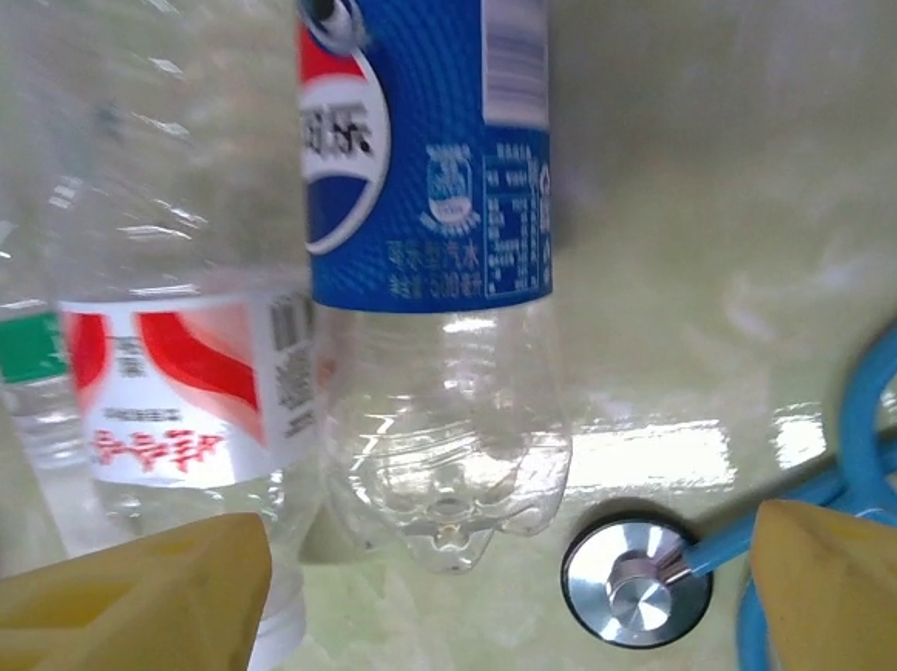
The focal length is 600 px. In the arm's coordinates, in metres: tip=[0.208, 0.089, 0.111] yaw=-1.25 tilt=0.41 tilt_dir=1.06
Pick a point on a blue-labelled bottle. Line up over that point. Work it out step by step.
Blue-labelled bottle: pixel (425, 162)
Spot straight below the gripper: (594, 381)
Gap right in the picture ≈ -0.025 m
Gap up in the picture ≈ 0.060 m
Picture right, in the arm's axes = (cos(yaw), sin(yaw)) = (cos(-1.25), sin(-1.25)) = (0.315, -0.949)
Picture up, in the arm's axes = (-sin(yaw), cos(yaw)) = (0.949, 0.315)
Move = gap right * picture right + gap up * picture up = -0.025 * (0.315, -0.949) + 0.060 * (0.949, 0.315) = (0.049, 0.043) m
Goal = tip + move = (0.208, 0.089) + (0.049, 0.043) = (0.257, 0.132) m
Distance to move = sqrt(0.049^2 + 0.043^2) = 0.065 m
Lined up already (within 0.02 m)? 0.065 >= 0.02, so no
